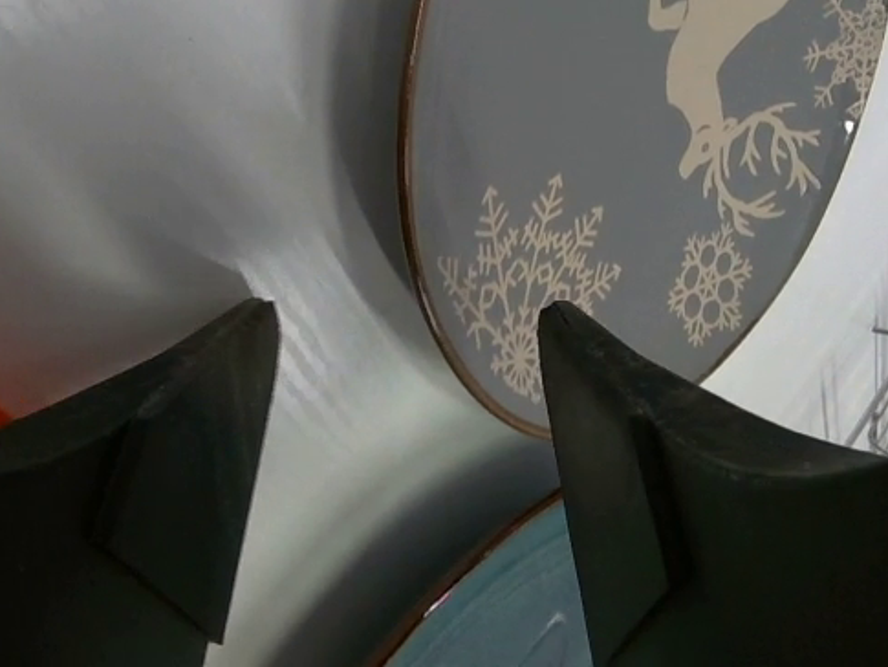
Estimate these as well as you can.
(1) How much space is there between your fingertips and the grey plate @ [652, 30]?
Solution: 10.7 cm
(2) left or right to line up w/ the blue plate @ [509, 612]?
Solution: right
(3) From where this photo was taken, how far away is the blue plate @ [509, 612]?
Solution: 24.1 cm
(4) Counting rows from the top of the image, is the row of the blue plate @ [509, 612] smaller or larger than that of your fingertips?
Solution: larger
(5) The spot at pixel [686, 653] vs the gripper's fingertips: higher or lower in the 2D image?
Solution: lower
